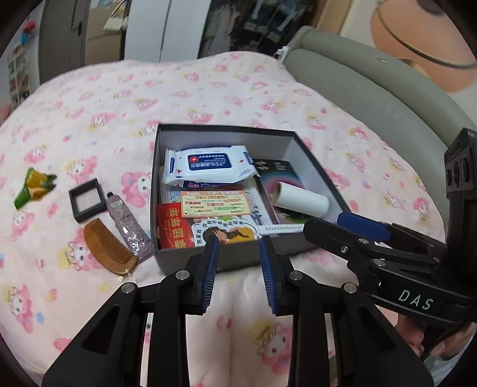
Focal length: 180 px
Q: If this photo were printed on thin paper and viewed from the back against a light, which side would the wooden comb be on, left or right?
A: right
Q: Which way, right or left in the camera's view, would the white roll move if kicked on the side turned away from the wooden comb?
A: left
